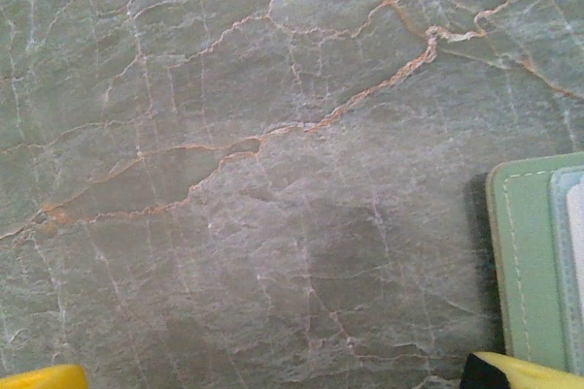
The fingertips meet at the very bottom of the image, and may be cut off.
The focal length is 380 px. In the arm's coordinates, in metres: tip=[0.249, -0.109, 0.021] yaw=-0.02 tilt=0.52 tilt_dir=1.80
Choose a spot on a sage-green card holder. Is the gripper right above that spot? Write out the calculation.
Sage-green card holder: at (529, 190)
Where the gripper would land: (280, 359)
Error right in the picture ≈ 0.064 m
Error up in the picture ≈ 0.045 m
Picture right, in the arm's axes = (cos(yaw), sin(yaw)) = (cos(-0.02), sin(-0.02)) = (1.000, -0.020)
Picture up, in the arm's axes = (-sin(yaw), cos(yaw)) = (0.020, 1.000)
Move = error right * picture right + error up * picture up = 0.064 * (1.000, -0.020) + 0.045 * (0.020, 1.000) = (0.065, 0.044) m
Goal = tip + move = (0.249, -0.109) + (0.065, 0.044) = (0.314, -0.065) m
Length of the move = sqrt(0.065^2 + 0.044^2) = 0.078 m
Lined up (within 0.02 m)? 0.078 >= 0.02, so no
